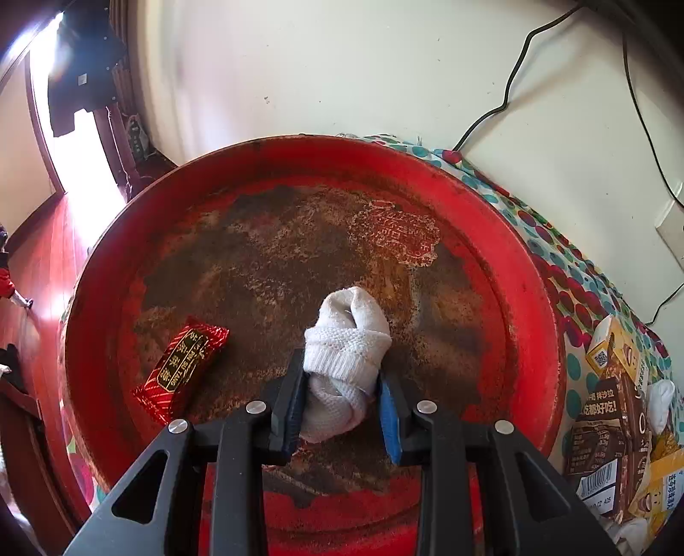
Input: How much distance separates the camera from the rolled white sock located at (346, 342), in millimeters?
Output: Depth: 104 millimeters.
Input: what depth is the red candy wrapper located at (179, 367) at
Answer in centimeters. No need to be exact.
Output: It's about 11 centimeters away.
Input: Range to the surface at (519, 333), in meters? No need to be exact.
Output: About 0.16 meters.
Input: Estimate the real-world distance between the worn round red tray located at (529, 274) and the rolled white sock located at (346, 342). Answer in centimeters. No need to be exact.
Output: That's roughly 15 centimeters.
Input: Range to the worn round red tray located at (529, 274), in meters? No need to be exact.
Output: Close to 0.16 meters.
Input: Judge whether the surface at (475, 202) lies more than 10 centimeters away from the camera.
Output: Yes
